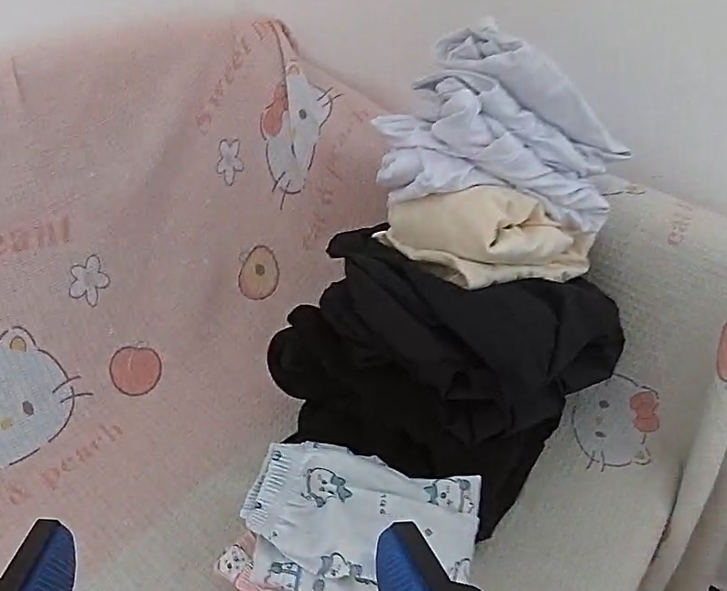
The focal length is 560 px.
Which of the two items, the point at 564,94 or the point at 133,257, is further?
the point at 133,257

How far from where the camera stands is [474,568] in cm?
41.2

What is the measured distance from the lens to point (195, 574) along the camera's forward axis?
386 mm

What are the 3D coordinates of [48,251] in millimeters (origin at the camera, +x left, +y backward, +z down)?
(342, -551, -57)

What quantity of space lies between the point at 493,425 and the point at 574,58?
0.450 metres

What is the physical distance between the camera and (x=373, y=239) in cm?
45.1

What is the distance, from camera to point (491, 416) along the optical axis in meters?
0.409

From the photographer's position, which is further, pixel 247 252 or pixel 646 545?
pixel 247 252

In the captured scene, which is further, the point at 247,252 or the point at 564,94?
the point at 247,252

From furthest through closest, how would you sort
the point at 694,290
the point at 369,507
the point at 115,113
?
the point at 115,113 → the point at 694,290 → the point at 369,507

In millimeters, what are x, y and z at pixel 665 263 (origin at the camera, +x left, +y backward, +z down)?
(-290, -480, -39)

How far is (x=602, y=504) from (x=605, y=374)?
0.118 metres

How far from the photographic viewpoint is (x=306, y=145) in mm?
779

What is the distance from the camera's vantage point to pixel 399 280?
0.414 m

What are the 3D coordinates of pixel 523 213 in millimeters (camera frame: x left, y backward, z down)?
(-123, -414, -64)

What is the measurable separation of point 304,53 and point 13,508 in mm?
731

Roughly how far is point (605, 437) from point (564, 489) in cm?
7.9

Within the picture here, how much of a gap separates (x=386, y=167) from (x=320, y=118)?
1.251ft

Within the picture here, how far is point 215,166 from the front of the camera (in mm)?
703

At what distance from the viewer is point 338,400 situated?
1.519 ft

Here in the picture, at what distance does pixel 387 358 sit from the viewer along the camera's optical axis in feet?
1.411

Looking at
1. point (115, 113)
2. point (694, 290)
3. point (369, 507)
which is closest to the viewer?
point (369, 507)

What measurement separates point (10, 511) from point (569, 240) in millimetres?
537
